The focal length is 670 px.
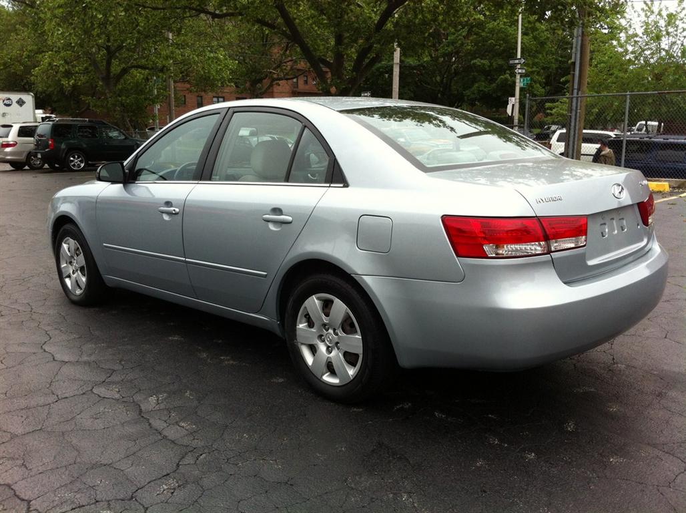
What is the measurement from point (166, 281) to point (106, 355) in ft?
1.98

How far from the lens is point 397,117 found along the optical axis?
3.88 metres

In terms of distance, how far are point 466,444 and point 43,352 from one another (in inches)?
112

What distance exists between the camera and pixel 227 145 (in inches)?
164

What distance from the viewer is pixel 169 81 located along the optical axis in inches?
1233

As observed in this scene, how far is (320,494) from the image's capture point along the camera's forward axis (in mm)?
2701

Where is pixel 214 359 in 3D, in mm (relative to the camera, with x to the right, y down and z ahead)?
(-814, 653, 4254)

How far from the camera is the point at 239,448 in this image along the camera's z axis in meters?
3.08

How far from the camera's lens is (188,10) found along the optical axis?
59.1 ft

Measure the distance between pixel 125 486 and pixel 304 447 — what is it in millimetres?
788

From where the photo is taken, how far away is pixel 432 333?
303 cm

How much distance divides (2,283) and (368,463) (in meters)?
4.86

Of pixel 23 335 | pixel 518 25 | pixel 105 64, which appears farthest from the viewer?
pixel 518 25

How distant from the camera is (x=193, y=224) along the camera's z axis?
4.11m

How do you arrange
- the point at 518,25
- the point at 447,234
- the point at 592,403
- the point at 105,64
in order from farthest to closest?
the point at 518,25 → the point at 105,64 → the point at 592,403 → the point at 447,234

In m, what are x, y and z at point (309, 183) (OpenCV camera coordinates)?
(-0.18, -0.39, 3.62)

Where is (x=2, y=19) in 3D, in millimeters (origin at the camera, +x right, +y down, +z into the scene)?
(-23562, -16362, 46438)

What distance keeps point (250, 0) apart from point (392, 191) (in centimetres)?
1456

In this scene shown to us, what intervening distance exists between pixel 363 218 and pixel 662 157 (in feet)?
50.4

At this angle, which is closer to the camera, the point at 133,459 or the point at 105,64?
the point at 133,459

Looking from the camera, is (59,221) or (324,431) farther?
(59,221)

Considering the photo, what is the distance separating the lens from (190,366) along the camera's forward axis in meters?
4.14

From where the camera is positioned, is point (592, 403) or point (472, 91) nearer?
point (592, 403)
